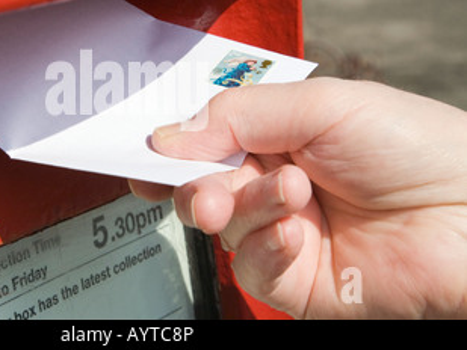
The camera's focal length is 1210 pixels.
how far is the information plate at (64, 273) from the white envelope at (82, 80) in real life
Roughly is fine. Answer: 10 cm
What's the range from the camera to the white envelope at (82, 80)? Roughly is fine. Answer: 47 cm
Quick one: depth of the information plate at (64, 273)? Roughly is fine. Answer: 53 cm
